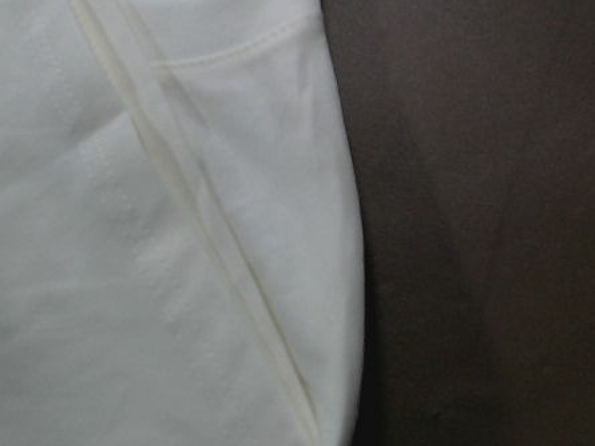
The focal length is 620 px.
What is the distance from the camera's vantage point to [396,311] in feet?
0.550

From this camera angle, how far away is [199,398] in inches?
6.79

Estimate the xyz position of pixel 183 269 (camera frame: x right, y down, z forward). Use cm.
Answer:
(-3.2, 1.3, 17.5)

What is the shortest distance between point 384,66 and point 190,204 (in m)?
0.067

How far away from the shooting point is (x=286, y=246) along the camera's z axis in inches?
6.74

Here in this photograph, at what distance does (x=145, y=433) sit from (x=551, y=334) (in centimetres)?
11.2

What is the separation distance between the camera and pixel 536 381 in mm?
162

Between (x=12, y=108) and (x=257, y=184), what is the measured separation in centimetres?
8.1

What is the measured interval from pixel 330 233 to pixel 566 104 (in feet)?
0.231

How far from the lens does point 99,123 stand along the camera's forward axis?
0.182 m

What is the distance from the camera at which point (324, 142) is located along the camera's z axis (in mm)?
173

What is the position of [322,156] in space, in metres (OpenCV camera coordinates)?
(0.007, -0.019, 0.172)

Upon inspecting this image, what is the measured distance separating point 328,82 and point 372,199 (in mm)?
36

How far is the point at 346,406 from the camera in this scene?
162mm

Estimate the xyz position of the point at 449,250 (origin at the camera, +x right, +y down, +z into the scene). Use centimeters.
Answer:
(4.0, 0.7, 16.7)

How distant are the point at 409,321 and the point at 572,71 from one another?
0.259ft

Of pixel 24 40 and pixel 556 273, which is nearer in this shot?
pixel 556 273

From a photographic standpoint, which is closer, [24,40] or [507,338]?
[507,338]

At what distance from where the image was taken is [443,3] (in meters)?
0.171

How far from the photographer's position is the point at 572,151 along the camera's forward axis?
0.538 feet
